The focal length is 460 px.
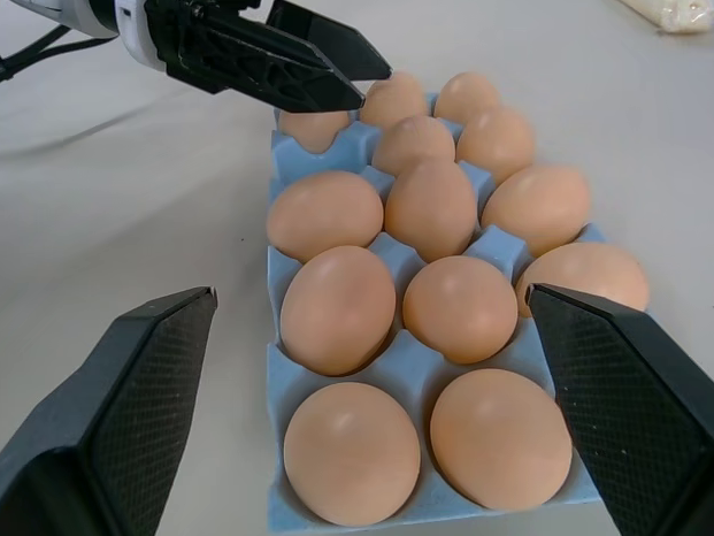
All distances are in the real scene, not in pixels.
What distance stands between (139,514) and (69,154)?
0.919 feet

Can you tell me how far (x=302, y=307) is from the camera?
0.483 feet

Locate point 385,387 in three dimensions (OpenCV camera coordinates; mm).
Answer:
(9, 36, 139)

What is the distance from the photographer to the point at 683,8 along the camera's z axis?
35.4 centimetres

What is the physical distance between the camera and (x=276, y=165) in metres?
0.228

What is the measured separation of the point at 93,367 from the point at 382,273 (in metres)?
0.101

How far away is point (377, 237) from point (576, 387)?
0.350 feet

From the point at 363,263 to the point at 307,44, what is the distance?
8.9cm

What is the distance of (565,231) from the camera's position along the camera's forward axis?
0.186 meters

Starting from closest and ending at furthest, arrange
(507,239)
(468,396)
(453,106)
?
(468,396), (507,239), (453,106)

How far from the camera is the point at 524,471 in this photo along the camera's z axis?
115 millimetres

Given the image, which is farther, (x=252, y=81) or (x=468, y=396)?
(x=252, y=81)

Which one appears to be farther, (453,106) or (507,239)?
(453,106)

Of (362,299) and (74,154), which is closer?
(362,299)

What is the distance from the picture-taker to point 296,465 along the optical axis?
0.119 m

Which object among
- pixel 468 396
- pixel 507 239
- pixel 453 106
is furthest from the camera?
pixel 453 106

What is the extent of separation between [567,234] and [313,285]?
4.30 inches

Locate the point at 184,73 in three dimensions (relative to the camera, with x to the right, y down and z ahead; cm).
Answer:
(-7.2, -8.1, 18.6)

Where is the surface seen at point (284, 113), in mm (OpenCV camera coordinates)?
(-38, -81, 235)

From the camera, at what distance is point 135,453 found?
63mm

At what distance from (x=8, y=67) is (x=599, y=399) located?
0.351 m

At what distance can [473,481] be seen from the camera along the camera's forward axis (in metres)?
0.119

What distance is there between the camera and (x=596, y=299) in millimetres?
85
